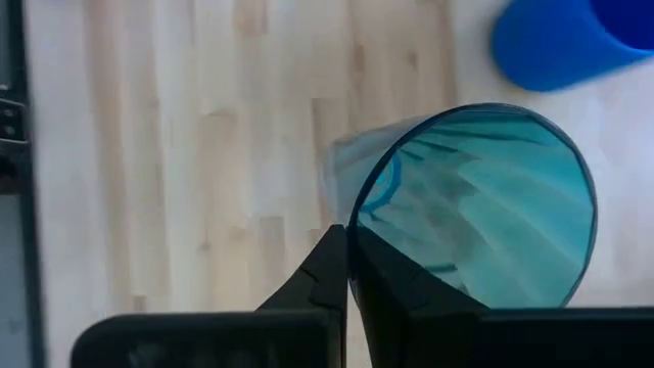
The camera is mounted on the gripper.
> Is the spot at (555,191) or the spot at (486,33) the nearer one? Answer in a sentence.
In the comparison between the spot at (555,191) and the spot at (486,33), the closer to the camera is the spot at (555,191).
> Please report the distance between the lens and the spot at (511,50). Answer in a sentence.
The spot at (511,50) appears at a camera distance of 23 centimetres.
> which one is more distant the spot at (417,53) or the spot at (604,204)
Answer in a sentence.
Measured from the camera, the farther of the spot at (417,53) and the spot at (604,204) is the spot at (417,53).
> The spot at (403,331) and the spot at (180,78): which is further from the camera? Answer in a sentence.
As for the spot at (403,331) and the spot at (180,78), the farther away is the spot at (180,78).
> Distance of the spot at (417,53) relative to the spot at (555,191)? Answer in a sentence.
A string stretched from the spot at (555,191) to the spot at (417,53) would measure 32 centimetres.
